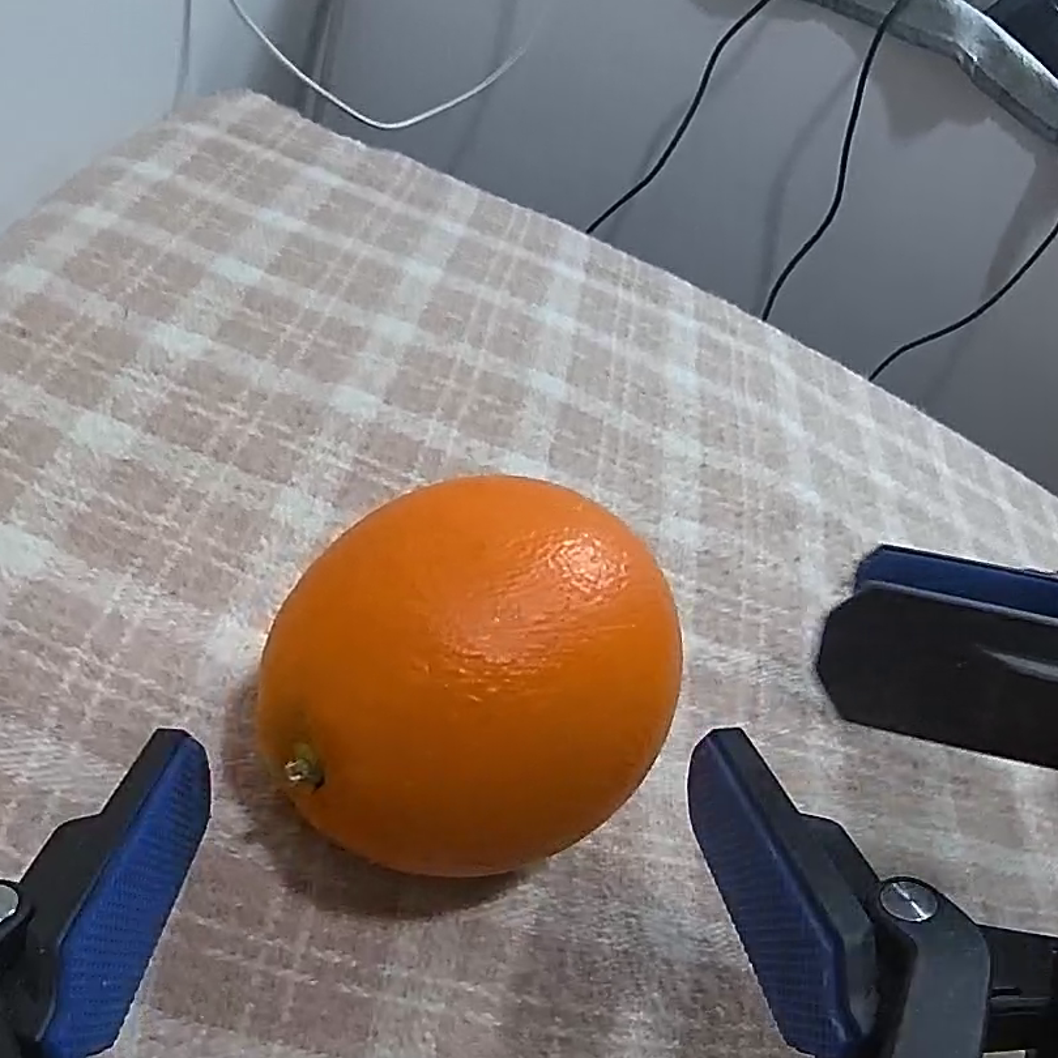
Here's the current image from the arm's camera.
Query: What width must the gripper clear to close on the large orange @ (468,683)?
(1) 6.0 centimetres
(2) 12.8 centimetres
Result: 1
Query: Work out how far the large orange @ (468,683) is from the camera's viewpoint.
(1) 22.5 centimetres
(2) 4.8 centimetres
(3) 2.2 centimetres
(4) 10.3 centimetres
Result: 4
